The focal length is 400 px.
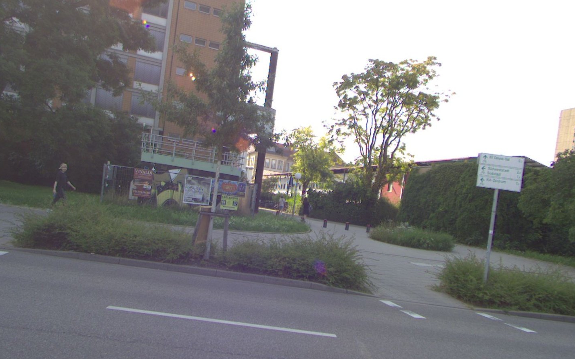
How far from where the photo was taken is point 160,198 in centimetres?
1847

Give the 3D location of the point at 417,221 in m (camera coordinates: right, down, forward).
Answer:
(10.68, 3.39, 33.52)

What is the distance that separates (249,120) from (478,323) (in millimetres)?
5927

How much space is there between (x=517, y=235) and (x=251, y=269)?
25.2 metres

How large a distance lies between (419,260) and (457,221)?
50.3ft

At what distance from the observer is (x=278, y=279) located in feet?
26.8

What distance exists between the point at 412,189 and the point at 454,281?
25823mm

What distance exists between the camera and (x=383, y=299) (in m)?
8.28

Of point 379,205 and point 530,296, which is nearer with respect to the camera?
point 530,296

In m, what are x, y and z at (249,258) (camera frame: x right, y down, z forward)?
(-0.83, 1.63, 8.43)

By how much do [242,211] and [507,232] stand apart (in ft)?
63.1

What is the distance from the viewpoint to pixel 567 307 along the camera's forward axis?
9011mm

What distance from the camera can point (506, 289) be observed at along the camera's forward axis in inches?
363

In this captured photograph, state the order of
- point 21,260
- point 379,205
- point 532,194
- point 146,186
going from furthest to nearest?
point 379,205, point 532,194, point 146,186, point 21,260

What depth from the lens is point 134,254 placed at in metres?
8.55

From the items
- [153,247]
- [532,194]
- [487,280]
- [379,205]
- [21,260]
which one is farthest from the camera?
[379,205]

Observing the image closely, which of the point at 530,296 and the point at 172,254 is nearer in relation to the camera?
the point at 172,254

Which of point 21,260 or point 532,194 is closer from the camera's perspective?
point 21,260

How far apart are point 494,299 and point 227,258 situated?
5.99 meters

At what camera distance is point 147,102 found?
8796mm

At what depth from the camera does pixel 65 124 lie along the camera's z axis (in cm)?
1843

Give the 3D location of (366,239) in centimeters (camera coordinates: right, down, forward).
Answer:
(419, 310, 2131)

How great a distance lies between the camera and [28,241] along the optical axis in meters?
8.01
